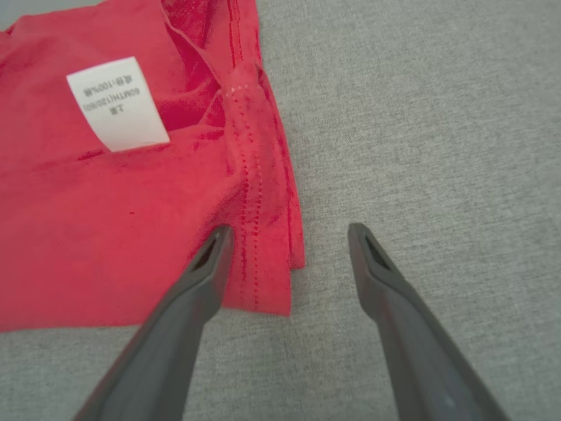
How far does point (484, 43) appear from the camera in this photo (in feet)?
0.498

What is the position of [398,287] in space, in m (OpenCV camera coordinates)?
(0.031, 0.021, 0.077)

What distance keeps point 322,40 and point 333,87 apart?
3.8 centimetres

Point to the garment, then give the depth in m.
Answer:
(52, 234), 0.133 m

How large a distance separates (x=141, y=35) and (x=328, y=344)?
0.213 m

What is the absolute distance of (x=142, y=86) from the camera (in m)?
0.108

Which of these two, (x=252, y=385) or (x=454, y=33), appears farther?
(x=454, y=33)

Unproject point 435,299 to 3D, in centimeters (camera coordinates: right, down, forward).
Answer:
(6.0, 3.5, 11.2)

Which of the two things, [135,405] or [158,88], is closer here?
[135,405]

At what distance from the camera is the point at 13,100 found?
170mm

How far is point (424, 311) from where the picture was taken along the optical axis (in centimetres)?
7.0

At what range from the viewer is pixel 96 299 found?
4.73 inches

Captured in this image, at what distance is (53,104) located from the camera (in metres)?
0.163

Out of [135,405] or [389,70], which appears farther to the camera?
[389,70]

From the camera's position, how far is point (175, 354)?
2.50 inches

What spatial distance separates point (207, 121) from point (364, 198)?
0.085m

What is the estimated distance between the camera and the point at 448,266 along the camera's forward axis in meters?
0.115

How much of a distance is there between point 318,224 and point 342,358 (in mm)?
53
